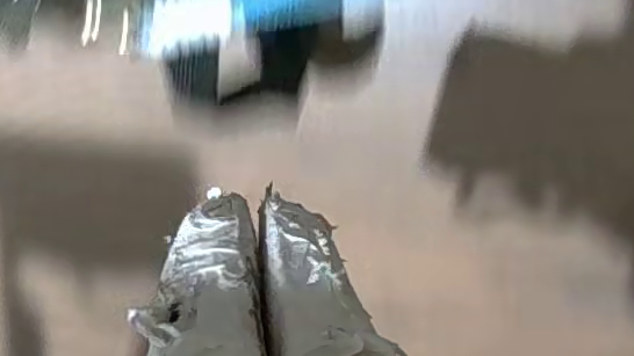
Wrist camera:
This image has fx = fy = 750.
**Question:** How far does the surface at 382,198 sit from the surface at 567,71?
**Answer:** Around 9.1 centimeters

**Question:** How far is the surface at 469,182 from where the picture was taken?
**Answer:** Around 34.4 centimeters

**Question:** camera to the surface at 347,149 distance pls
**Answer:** Around 34.9 centimeters

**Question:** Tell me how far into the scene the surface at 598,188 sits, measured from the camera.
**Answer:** Around 33.4 centimeters

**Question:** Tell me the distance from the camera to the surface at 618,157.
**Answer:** Around 32.8 centimeters

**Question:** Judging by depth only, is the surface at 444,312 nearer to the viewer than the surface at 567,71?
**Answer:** No

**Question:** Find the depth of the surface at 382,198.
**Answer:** Around 35.5 centimeters

